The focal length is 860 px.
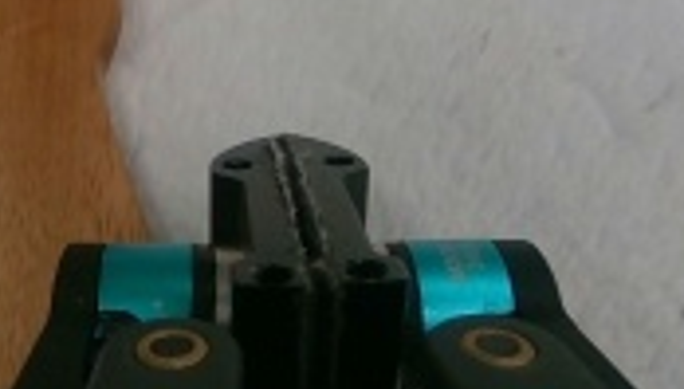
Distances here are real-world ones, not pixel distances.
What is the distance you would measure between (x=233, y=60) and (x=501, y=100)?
0.04 m

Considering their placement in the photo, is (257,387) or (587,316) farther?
(587,316)

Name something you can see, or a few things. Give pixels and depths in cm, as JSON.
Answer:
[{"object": "spatula", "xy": [9, 139], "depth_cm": 11.2}]

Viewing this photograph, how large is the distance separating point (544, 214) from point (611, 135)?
0.047ft

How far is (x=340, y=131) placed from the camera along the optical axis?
4.67 inches

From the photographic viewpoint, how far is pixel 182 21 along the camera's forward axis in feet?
0.40

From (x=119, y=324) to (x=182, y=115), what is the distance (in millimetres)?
47

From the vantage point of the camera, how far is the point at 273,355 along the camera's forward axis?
0.07 m

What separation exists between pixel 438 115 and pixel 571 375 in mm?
56

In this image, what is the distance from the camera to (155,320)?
72 millimetres

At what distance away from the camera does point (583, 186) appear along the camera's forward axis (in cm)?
11.8

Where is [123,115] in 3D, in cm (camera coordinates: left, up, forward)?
(3.1, 1.1, 11.8)

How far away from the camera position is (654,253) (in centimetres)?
11.7

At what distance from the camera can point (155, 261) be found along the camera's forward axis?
8.1cm

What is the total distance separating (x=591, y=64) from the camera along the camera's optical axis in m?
0.12

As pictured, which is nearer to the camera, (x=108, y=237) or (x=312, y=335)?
(x=312, y=335)

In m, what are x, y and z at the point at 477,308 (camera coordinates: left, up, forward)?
(-0.012, -0.010, 0.081)
